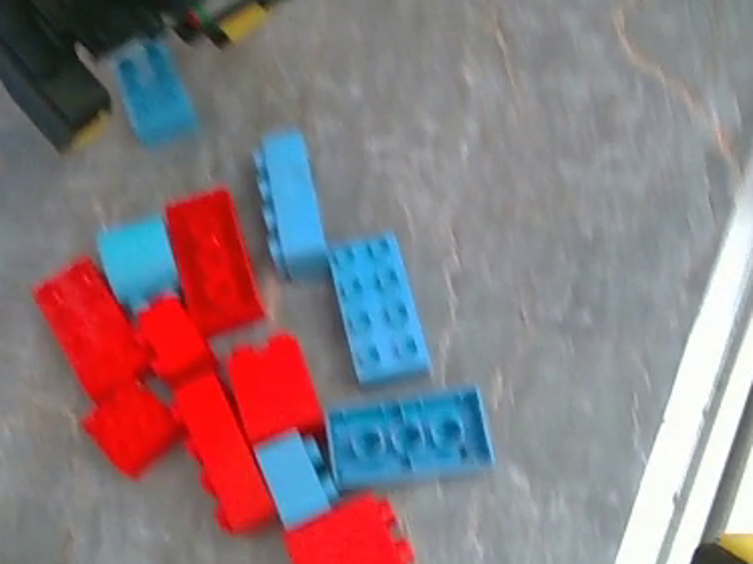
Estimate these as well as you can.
Query: Cutting the print down the middle and keeping only the left piece, would you still have most of the small red studded plastic brick at 133,428?
Result: yes
Query: In a mirrored copy of this image, which would be further right, the small red lego at 349,552 or the small red studded plastic brick at 133,428?
Result: the small red studded plastic brick
